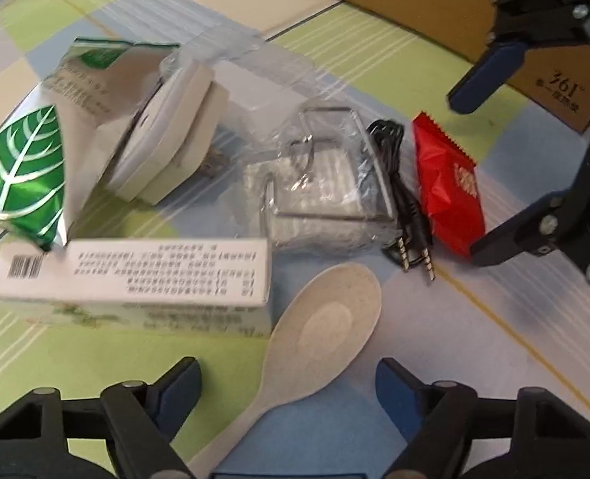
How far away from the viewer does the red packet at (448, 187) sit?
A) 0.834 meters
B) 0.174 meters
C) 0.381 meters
B
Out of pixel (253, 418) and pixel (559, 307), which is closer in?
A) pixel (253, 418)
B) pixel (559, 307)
A
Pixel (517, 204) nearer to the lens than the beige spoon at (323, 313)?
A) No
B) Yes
A
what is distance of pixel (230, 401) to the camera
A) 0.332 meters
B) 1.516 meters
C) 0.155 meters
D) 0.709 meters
C
